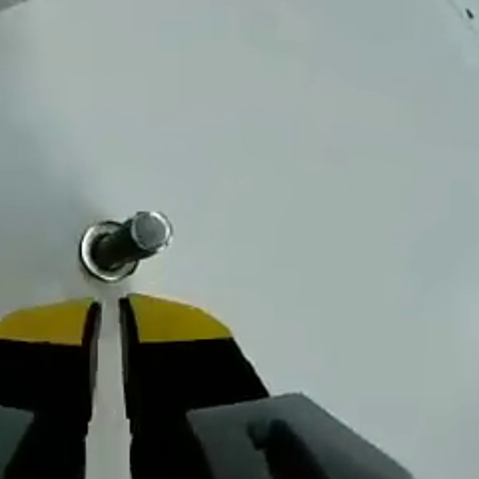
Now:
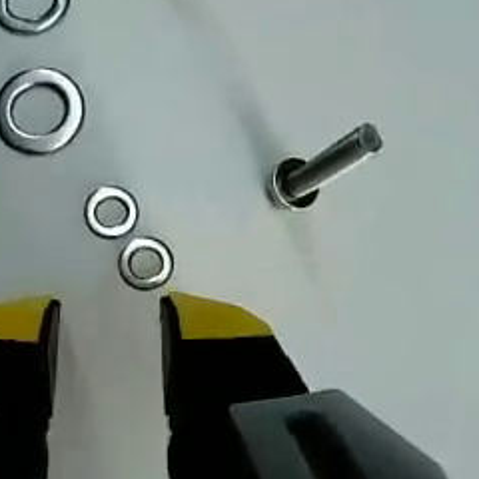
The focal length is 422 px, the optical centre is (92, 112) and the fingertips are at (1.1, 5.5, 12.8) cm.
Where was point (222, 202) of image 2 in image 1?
[30, 256]
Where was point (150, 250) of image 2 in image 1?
out of view
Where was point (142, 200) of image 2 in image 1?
out of view
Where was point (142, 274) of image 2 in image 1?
out of view
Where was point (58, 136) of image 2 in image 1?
out of view
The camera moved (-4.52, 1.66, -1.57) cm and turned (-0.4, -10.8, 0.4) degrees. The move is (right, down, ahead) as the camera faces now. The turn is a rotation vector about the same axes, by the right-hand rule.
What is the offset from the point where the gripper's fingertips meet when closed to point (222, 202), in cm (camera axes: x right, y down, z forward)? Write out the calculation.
In image 1: (30, 256)
Lens distortion: too large to triangulate
Depth by eye ≈ 14.8 cm
Right of the camera ≈ 4.8 cm
Down from the camera ≈ 3.3 cm
Offset = (right, down, depth) - fingertips = (4.8, 3.3, 14.8) - (1.1, 5.5, 12.8) = (3.7, -2.2, 2.0) cm
Between the fingers? no
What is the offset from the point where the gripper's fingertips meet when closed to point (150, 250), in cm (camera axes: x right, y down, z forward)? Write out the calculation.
In image 1: out of view, so can't triangulate
Depth by eye ≈ 14.3 cm
Right of the camera ≈ 2.1 cm
Down from the camera ≈ 4.9 cm
Offset = (right, down, depth) - fingertips = (2.1, 4.9, 14.3) - (1.1, 5.5, 12.8) = (1.0, -0.6, 1.5) cm
Between the fingers? no
